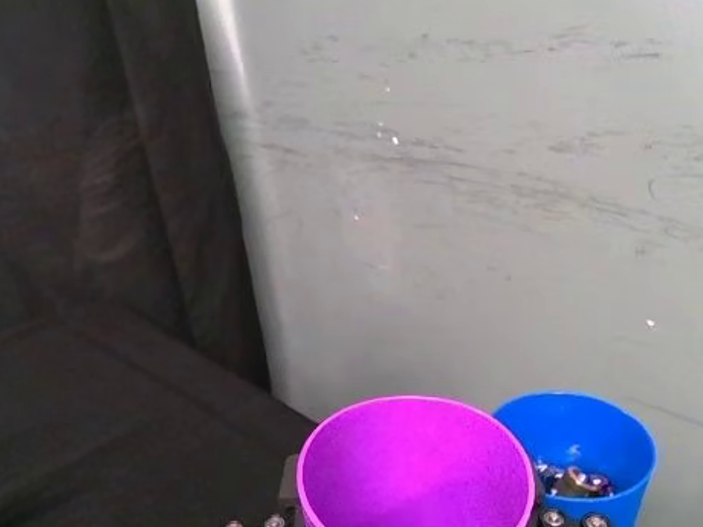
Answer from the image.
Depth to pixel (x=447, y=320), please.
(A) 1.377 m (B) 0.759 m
B
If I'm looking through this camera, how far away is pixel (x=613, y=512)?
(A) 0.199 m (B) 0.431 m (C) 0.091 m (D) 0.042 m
A
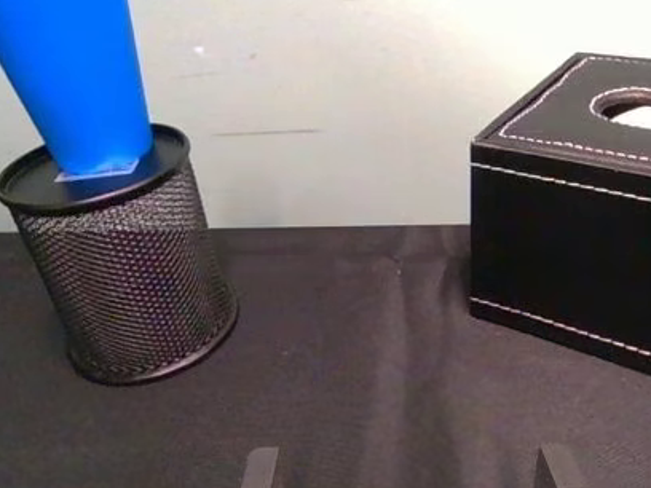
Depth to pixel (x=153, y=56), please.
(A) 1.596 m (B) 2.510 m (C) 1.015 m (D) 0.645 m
D
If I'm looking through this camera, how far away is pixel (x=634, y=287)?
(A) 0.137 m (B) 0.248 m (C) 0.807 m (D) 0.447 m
B
